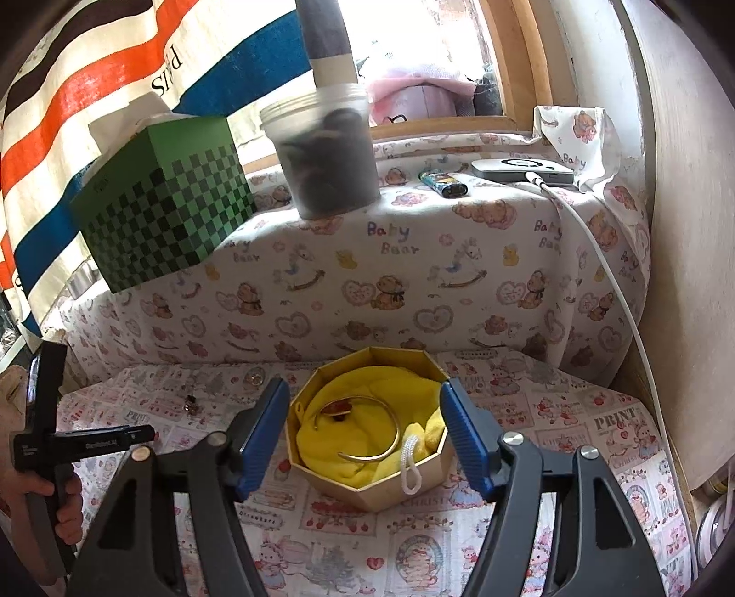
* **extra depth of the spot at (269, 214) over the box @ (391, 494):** 12.8cm
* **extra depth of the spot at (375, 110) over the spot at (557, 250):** 12.9cm
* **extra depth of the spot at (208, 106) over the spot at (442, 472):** 6.8cm
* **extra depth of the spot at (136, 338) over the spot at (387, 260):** 10.0cm
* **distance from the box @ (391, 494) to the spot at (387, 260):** 16.3cm
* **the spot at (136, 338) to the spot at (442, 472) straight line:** 42.3cm
